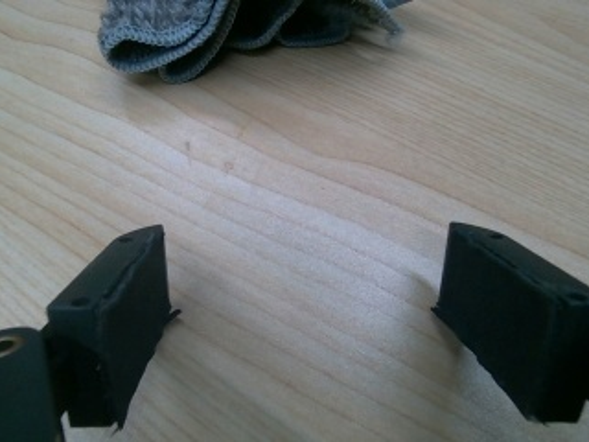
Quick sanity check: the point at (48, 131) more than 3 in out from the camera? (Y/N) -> Y.
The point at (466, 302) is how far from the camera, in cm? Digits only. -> 8.3
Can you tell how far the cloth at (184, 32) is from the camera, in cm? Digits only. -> 13.3
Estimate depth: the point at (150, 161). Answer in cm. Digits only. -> 12.8
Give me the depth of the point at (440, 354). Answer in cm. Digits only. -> 10.3
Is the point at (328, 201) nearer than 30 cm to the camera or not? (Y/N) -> Y.
